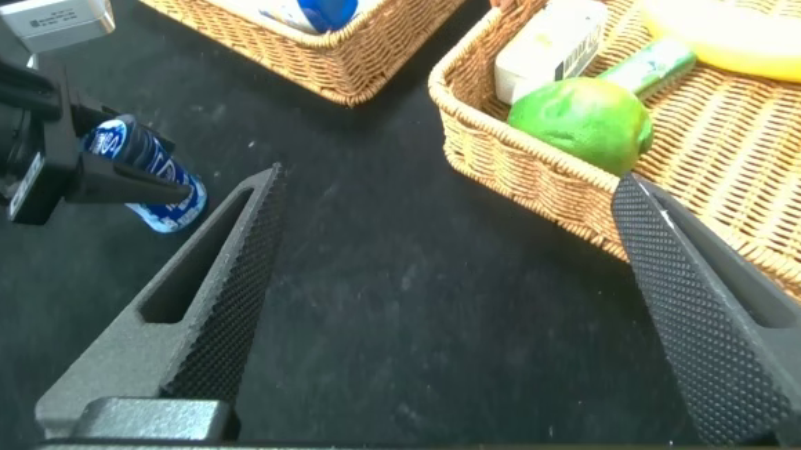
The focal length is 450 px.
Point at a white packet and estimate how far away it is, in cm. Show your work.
Location: (551, 42)
Edges: (502, 99), (598, 3)
Size in pixels = √((598 - 502)² + (99 - 3)²) = 136 px
Actual size ≈ 9.2 cm
Depth = focal length · actual size / size in pixels = 450 · 9.2 / 136 = 30.4 cm
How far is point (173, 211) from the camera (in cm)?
32.4
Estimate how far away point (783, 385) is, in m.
0.069
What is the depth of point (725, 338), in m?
0.081
